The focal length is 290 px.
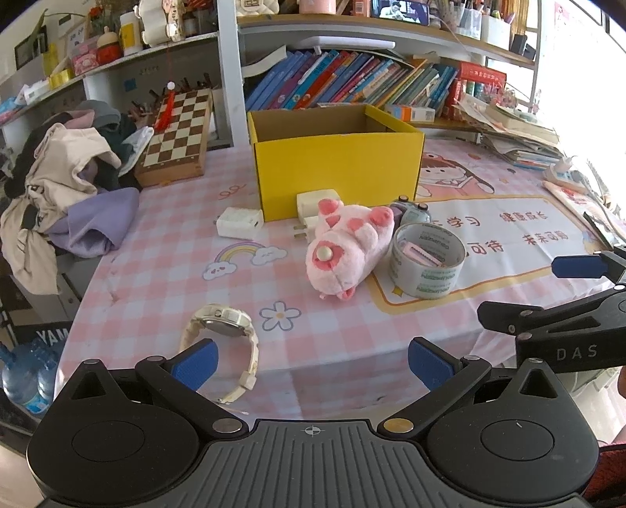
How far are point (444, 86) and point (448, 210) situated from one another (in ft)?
1.86

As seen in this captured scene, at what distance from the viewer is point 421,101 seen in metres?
0.72

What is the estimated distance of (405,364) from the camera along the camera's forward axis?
0.27 metres

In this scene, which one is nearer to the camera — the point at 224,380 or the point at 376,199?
the point at 224,380

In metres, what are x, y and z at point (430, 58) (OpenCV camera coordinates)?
(0.366, -0.665, 0.686)

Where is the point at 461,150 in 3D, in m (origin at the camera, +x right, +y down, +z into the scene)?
(0.395, -0.320, 0.663)

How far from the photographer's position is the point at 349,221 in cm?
28.1

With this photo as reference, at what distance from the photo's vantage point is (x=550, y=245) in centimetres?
36.4

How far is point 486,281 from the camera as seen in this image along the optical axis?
12.24 inches

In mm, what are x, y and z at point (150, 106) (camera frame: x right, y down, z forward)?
(-498, -497, 684)

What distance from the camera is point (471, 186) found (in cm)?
50.0

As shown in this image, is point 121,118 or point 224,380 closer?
point 224,380

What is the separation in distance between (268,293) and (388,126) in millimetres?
351

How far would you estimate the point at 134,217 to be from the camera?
1.423 ft

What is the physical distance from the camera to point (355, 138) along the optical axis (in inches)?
13.60

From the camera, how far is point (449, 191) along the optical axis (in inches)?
18.72

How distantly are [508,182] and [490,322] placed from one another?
1.790 ft

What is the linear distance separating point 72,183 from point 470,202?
2.286 feet

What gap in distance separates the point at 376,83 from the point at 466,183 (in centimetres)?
40.7

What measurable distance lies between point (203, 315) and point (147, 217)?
11.97 inches

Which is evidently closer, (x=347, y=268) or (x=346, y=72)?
(x=347, y=268)

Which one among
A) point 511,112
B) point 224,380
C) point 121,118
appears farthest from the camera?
point 511,112

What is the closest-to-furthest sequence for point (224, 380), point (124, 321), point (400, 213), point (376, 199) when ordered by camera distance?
1. point (224, 380)
2. point (124, 321)
3. point (400, 213)
4. point (376, 199)
